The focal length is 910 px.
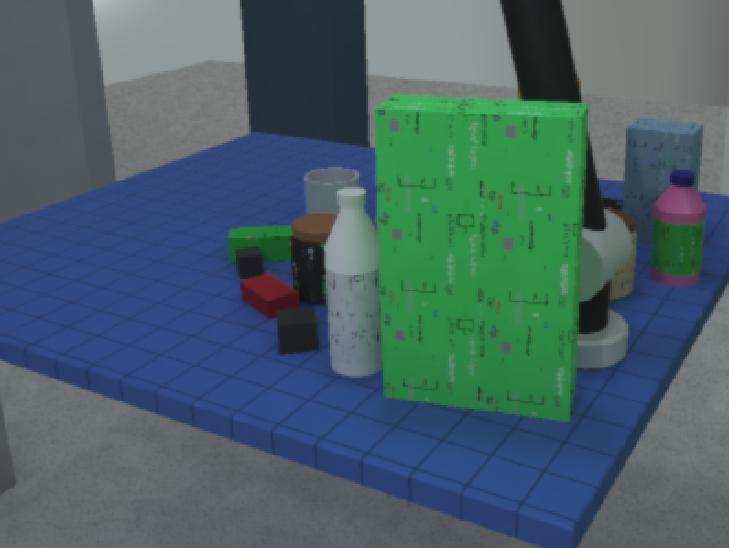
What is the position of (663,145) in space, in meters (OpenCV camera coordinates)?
(0.418, -0.178, 1.246)

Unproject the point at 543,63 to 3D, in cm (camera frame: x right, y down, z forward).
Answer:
(18.0, -21.2, 89.9)

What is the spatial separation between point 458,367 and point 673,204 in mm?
417

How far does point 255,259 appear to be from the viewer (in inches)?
48.73

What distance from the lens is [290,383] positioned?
3.215ft

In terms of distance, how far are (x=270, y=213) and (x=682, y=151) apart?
648 millimetres

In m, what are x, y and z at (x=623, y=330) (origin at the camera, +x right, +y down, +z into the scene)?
(0.282, 0.062, 0.987)

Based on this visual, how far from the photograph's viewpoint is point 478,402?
913mm

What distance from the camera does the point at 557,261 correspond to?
82.8 cm

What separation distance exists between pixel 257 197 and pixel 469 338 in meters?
0.763

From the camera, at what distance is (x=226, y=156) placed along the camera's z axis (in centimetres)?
181.1

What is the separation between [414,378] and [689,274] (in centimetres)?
44.9

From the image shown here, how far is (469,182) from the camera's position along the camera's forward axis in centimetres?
82.6

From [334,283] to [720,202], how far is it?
805 millimetres

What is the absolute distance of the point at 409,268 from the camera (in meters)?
0.880

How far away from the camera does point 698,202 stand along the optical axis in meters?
1.136

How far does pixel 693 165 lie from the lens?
4.099 ft
